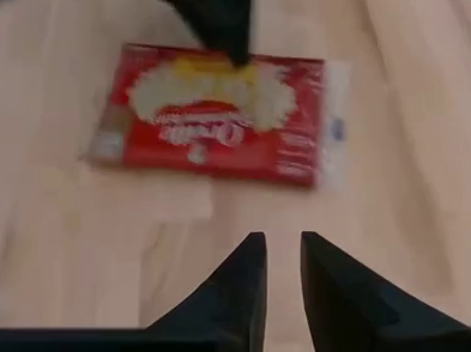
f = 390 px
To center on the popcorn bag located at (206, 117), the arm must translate left.
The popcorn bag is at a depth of 27.5 cm.
